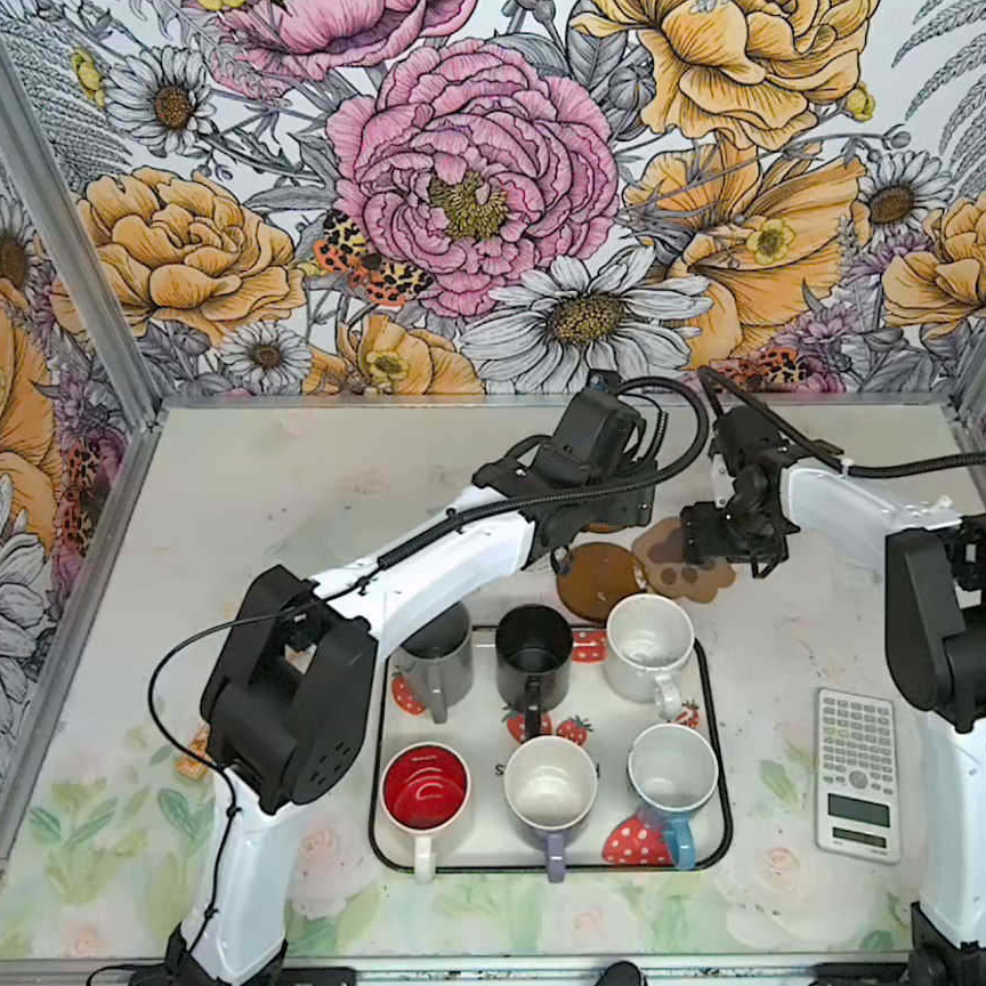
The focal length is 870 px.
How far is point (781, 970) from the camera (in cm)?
79.1
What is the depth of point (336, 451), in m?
1.280
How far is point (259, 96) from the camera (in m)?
0.951
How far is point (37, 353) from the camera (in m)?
1.022
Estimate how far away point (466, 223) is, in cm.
107.7
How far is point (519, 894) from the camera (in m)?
0.822
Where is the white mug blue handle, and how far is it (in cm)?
(671, 767), 86.5 cm
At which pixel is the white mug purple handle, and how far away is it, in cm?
(549, 783), 87.8 cm
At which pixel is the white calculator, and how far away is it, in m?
(858, 791), 0.868 m
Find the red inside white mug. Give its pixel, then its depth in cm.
(425, 788), 86.0 cm
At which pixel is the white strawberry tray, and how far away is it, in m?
(597, 775), 0.803 m
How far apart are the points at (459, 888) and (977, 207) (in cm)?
97.9
